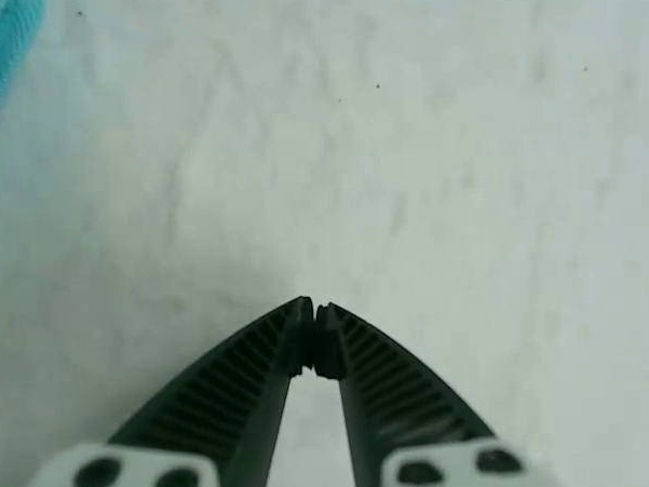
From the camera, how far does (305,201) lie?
170 millimetres

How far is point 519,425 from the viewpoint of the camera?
0.17m

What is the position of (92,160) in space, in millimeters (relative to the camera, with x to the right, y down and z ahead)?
(-74, -27, 157)

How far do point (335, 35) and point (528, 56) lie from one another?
77 mm

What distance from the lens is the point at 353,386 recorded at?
0.10 meters

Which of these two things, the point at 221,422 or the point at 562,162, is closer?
the point at 221,422

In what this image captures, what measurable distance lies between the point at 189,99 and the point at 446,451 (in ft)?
0.44

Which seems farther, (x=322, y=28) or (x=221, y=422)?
(x=322, y=28)

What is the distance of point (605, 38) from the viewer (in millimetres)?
198

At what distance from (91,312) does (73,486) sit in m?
0.09

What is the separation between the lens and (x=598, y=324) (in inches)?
7.39

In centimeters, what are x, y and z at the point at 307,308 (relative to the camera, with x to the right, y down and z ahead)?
(-0.5, 1.8, 13.4)

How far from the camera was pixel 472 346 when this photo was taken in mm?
176

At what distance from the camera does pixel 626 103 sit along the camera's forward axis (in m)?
0.20

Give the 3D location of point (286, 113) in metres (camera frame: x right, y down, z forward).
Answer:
(-0.013, -0.046, 0.172)

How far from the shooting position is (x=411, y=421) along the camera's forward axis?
0.09 metres

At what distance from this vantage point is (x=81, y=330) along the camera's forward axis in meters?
0.15

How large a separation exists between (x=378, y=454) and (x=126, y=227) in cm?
11.1

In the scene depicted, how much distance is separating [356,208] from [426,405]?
9.0 cm

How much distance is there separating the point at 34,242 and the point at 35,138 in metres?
0.03

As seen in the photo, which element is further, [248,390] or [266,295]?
[266,295]
